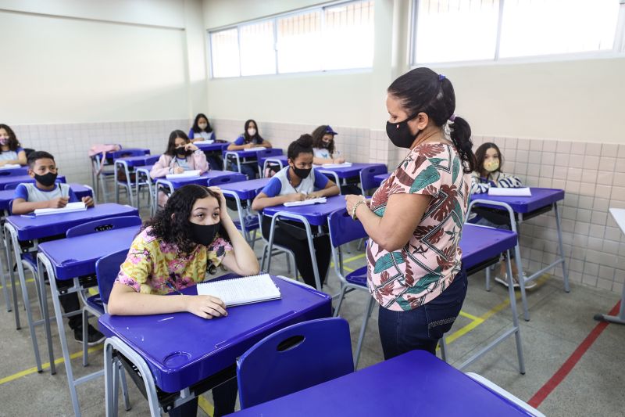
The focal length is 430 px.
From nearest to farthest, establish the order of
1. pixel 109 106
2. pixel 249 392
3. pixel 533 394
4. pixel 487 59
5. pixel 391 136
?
1. pixel 249 392
2. pixel 391 136
3. pixel 533 394
4. pixel 487 59
5. pixel 109 106

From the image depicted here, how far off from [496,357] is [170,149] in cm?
384

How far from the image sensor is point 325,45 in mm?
5836

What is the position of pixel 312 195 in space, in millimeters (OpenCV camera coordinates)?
(-3, -98, 3201)

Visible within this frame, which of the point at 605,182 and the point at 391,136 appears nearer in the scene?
the point at 391,136

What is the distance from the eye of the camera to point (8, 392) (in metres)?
2.23

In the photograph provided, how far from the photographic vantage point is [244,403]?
1109mm

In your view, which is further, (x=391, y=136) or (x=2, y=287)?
(x=2, y=287)

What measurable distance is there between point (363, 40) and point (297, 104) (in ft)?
4.54

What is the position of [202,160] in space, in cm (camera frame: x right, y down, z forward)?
(-125, -54, 492)

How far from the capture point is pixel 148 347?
4.07 ft

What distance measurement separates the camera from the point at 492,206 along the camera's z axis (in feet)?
10.6

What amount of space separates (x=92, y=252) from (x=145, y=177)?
149 inches

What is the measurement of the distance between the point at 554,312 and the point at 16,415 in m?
3.32

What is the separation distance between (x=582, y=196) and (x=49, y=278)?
148 inches

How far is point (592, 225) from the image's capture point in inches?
138

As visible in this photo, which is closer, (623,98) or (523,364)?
(523,364)

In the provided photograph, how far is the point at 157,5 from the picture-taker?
737cm

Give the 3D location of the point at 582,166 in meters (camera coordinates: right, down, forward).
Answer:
(2.18, -0.34, 3.49)

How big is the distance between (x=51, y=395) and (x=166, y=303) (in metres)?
1.31

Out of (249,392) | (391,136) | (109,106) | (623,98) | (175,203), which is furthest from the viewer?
(109,106)

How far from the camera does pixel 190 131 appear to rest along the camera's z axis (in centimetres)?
780

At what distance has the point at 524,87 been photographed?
148 inches
